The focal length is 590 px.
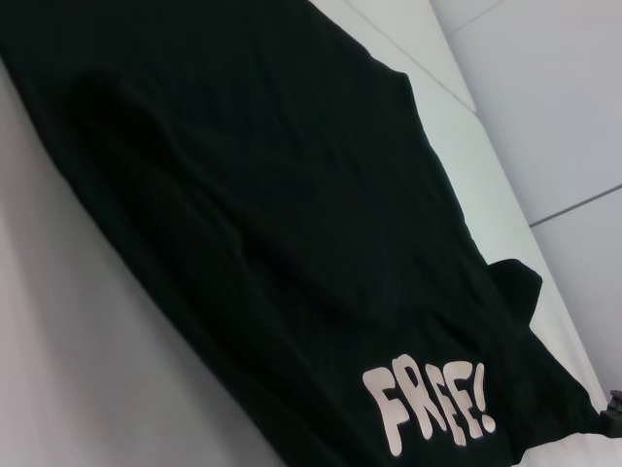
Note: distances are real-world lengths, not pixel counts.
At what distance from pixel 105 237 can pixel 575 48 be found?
3.134 feet

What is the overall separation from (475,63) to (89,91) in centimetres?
93.8

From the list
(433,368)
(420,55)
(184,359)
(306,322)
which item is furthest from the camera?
(420,55)

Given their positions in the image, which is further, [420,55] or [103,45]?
[420,55]

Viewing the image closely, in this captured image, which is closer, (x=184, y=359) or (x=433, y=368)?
(x=184, y=359)

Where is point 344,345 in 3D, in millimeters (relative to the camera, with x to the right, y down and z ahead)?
(23, 62, 336)

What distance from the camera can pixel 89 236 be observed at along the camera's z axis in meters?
0.23

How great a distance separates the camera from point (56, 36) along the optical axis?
25.6 cm

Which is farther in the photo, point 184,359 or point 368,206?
point 368,206

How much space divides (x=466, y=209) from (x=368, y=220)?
1.005 ft

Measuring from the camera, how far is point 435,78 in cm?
87.1

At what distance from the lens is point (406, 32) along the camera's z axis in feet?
2.75

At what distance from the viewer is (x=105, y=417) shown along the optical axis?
0.20 meters

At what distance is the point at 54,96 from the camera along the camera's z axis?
240mm

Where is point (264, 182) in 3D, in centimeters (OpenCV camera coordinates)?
(-2.3, -3.2, 33.9)

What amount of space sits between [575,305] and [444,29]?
544 mm

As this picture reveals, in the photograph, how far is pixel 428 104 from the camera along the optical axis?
764 mm

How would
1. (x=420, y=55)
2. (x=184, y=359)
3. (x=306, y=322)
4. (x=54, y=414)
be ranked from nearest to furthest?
(x=54, y=414)
(x=184, y=359)
(x=306, y=322)
(x=420, y=55)

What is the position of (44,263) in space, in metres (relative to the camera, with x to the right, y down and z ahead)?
(-0.090, 0.009, 0.206)

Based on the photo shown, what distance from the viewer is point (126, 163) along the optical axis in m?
0.25

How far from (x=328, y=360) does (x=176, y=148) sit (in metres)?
0.14

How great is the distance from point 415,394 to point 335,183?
0.492 ft

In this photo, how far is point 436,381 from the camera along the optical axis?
15.93 inches
